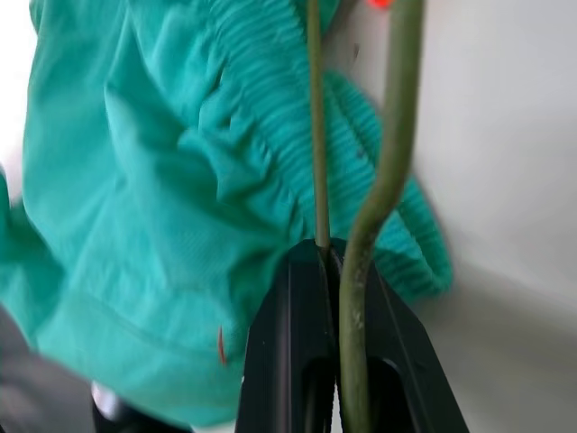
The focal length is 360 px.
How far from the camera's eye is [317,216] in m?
0.084

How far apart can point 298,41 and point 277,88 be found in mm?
13

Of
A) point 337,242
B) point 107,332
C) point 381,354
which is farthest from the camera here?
point 107,332

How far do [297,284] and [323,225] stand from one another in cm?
1.9

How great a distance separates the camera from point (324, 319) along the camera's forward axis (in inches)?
2.47

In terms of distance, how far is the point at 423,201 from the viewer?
0.313ft

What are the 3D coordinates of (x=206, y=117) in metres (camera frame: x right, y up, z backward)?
(-0.021, 0.027, -0.096)

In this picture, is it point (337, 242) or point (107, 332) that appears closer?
point (337, 242)

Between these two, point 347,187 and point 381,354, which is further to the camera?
point 347,187

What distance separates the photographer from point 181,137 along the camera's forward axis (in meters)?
0.103

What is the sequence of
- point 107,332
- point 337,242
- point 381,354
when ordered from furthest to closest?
point 107,332
point 337,242
point 381,354

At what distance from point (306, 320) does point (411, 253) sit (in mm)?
37

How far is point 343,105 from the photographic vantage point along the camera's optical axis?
0.099 m

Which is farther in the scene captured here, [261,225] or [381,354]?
[261,225]

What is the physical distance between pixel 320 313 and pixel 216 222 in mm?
42

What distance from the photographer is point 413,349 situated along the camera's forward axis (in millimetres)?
60

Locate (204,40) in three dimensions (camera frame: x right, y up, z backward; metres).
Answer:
(-0.022, 0.048, -0.096)

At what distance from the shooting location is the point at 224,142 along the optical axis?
0.316 feet

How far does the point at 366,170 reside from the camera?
3.49 inches

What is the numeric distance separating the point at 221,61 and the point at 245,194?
0.120ft

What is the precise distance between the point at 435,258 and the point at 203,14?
89 mm

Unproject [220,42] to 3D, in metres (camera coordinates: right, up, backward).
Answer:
(-0.017, 0.047, -0.095)

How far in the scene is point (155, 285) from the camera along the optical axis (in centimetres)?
10.6
